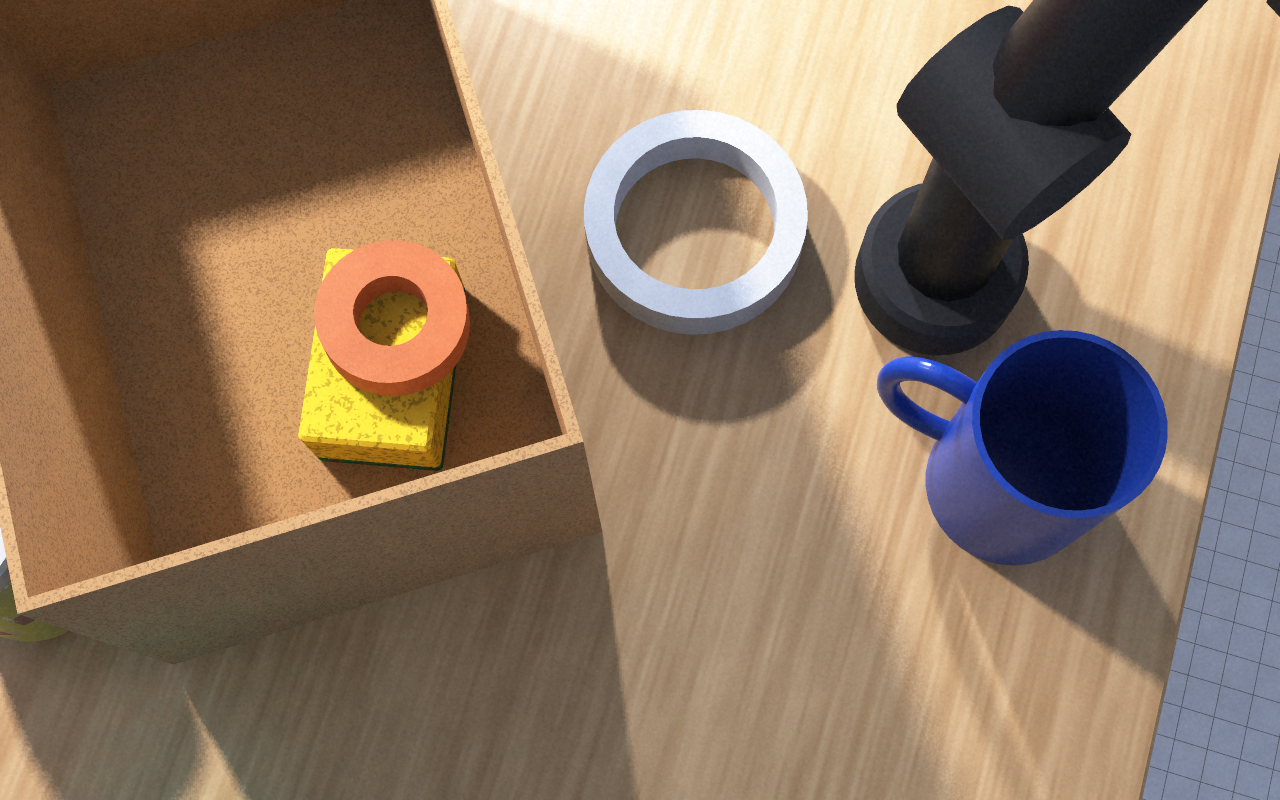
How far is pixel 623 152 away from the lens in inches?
28.26

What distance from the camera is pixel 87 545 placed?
59.8cm

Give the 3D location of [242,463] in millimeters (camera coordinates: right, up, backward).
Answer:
(-183, -29, -702)

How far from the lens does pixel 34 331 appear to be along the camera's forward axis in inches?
24.14

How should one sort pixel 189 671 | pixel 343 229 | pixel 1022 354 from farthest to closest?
pixel 343 229, pixel 189 671, pixel 1022 354

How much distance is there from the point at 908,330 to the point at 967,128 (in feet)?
0.525

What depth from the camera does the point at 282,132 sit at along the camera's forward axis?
746mm

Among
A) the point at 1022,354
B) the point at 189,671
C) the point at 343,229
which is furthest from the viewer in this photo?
the point at 343,229

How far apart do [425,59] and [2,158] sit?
20.9cm

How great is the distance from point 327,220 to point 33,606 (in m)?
0.272

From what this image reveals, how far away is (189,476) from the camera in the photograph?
0.701 m

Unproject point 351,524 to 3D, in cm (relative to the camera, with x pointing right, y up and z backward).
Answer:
(-10.2, -4.4, -54.1)

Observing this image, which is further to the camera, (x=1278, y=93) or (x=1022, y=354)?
(x=1278, y=93)

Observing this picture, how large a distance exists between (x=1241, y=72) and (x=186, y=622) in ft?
1.823

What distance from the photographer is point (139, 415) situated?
70.9cm

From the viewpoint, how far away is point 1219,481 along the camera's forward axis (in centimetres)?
157.5

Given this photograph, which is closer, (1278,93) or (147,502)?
(147,502)

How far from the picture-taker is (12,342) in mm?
582

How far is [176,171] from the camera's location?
74.2cm

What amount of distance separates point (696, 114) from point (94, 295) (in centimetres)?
29.6

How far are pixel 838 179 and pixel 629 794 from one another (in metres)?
0.305

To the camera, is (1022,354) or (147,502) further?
(147,502)

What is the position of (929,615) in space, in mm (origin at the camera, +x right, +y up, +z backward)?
(129, -96, -682)
